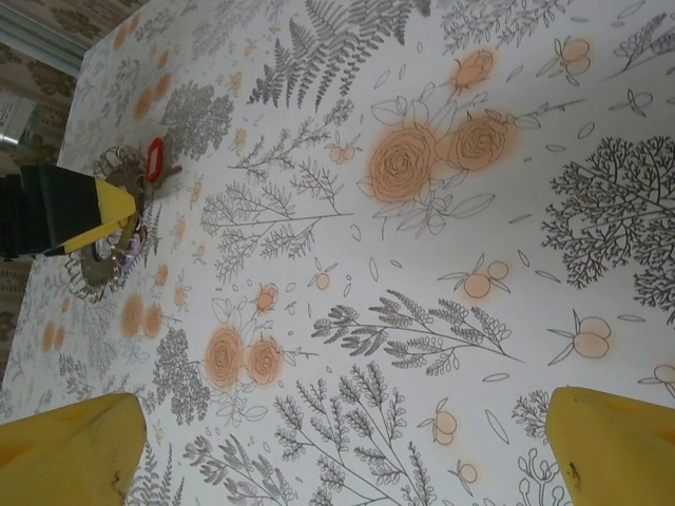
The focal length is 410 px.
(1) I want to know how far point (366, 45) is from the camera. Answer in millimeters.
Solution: 252 millimeters
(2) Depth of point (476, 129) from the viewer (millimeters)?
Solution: 194 millimeters
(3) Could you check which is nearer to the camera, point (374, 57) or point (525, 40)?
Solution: Point (525, 40)
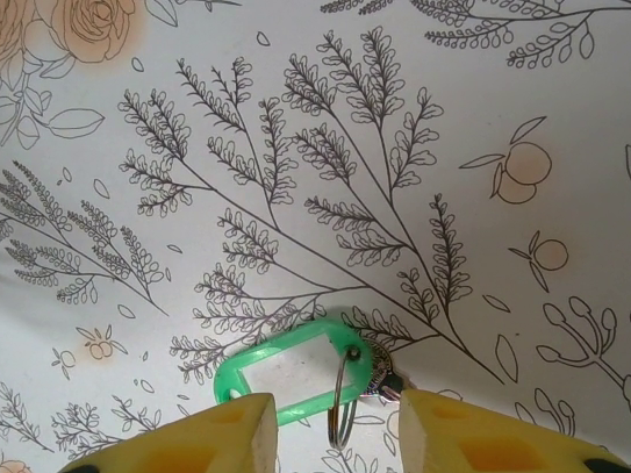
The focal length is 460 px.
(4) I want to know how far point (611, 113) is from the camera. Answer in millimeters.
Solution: 89 millimeters
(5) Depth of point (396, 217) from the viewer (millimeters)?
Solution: 107 millimeters
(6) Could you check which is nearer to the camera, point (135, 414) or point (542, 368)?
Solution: Point (542, 368)
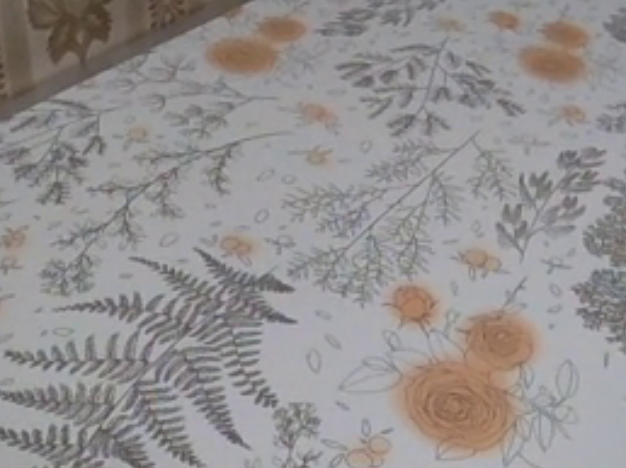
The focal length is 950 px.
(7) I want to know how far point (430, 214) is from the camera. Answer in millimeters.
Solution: 449 millimeters
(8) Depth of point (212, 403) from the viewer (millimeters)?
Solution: 346 millimeters
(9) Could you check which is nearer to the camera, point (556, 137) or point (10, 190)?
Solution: Point (10, 190)
